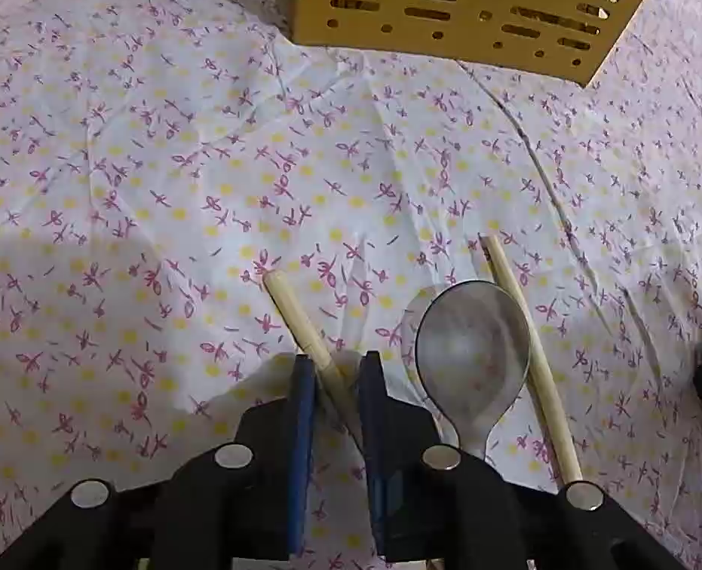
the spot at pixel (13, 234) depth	12.1 cm.
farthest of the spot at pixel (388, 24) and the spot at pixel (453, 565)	The spot at pixel (388, 24).
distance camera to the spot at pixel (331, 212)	14.4 cm.
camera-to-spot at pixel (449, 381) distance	13.0 cm.
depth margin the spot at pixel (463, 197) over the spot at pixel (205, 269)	2.6 cm.
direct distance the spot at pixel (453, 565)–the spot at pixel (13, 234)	14.9 cm.
